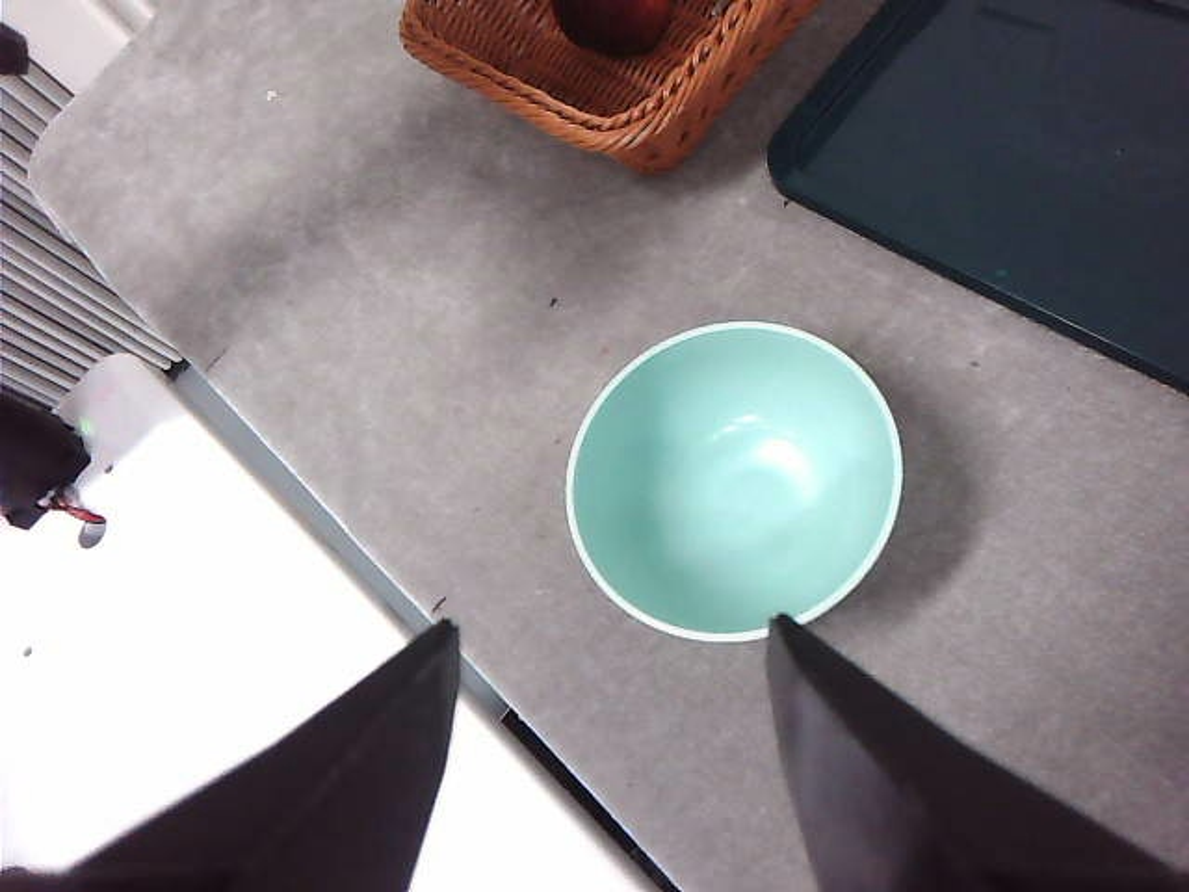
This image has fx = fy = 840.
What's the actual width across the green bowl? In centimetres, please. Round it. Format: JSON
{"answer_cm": 13}

